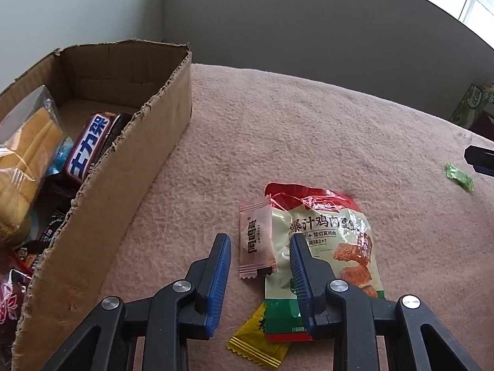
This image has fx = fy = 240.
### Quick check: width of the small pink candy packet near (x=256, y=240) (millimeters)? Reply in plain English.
The small pink candy packet near (x=256, y=240) is roughly 19 mm across.

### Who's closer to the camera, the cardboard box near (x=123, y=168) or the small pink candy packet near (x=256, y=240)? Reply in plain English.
Of the cardboard box near (x=123, y=168) and the small pink candy packet near (x=256, y=240), nearest the camera position is the cardboard box.

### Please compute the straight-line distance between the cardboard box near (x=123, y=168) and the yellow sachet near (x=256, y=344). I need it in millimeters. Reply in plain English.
The distance of the cardboard box near (x=123, y=168) from the yellow sachet near (x=256, y=344) is about 107 mm.

